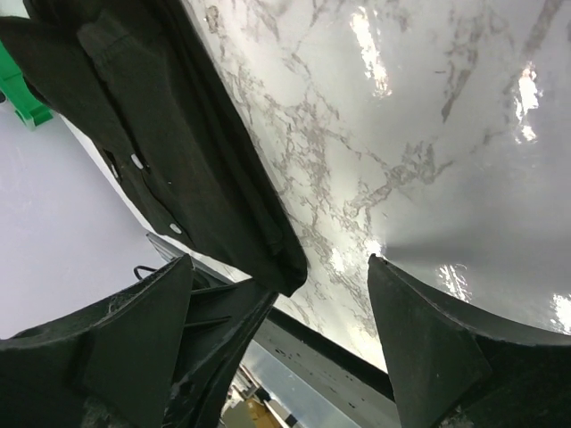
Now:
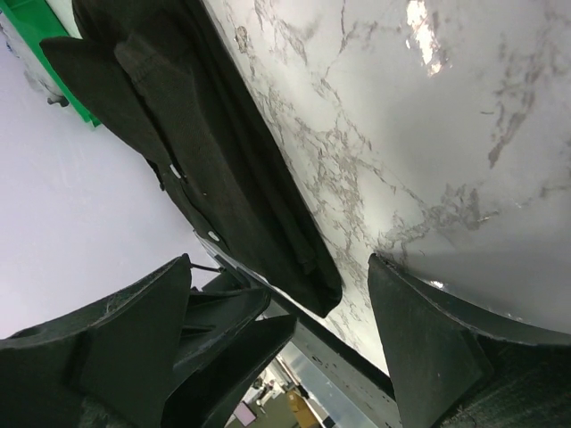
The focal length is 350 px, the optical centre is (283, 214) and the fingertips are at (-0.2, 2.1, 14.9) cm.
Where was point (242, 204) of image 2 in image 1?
[211, 189]
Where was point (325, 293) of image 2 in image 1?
[291, 273]
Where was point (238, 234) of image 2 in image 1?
[204, 222]
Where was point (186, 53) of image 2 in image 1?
[159, 34]
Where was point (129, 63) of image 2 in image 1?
[95, 46]
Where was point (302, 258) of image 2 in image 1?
[271, 239]
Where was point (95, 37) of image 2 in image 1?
[50, 20]
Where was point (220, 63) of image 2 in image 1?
[190, 44]
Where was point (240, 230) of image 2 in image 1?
[207, 217]
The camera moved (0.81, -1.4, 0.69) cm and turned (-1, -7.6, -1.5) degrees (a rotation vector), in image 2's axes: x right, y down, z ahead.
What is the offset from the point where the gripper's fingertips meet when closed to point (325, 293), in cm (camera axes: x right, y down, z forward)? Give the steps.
Match in image 1: (291, 273)
Lens distortion: small
Without the rotation = (291, 273) rotated by (1, 7.6, 1.5) degrees = (336, 268)
Parallax in y = 268 - 293 = -25 px
Pixels from centre = 268 - 214 = 54 px
Depth = (focal length * move down - pixels from centre * move ahead) / parallax = (350 * (-1.4) - 54 * 0.69) / (-25) = (-490 - 37.26) / (-25) = -527.26 / (-25) = 21.1 cm
Right of the camera = (x - centre x) * depth / focal length = (325 - 283) * 21.1 / 350 = 2.5 cm
Down from the camera = (y - centre y) * depth / focal length = (293 - 214) * 21.1 / 350 = 4.8 cm
Offset = (right, down, depth) - fingertips = (2.5, 4.8, 21.1) - (-0.2, 2.1, 14.9) = (2.7, 2.7, 6.2) cm
Between the fingers? no
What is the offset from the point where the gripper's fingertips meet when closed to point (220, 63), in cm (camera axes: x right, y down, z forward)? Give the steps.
Match in image 1: (190, 44)
Lens distortion: small
Without the rotation = (190, 44) rotated by (1, 7.6, 1.5) degrees = (242, 39)
Parallax in y = 39 - 63 = -24 px
Pixels from centre = 39 - 214 = -175 px
Depth = (focal length * move down - pixels from centre * move ahead) / parallax = (350 * (-1.4) - (-175) * 0.69) / (-24) = (-490 - (-120.75)) / (-24) = -369.25 / (-24) = 15.4 cm
Right of the camera = (x - centre x) * depth / focal length = (220 - 283) * 15.4 / 350 = -2.8 cm
Down from the camera = (y - centre y) * depth / focal length = (63 - 214) * 15.4 / 350 = -6.6 cm
Offset = (right, down, depth) - fingertips = (-2.8, -6.6, 15.4) - (-0.2, 2.1, 14.9) = (-2.6, -8.7, 0.5) cm
Between the fingers? no
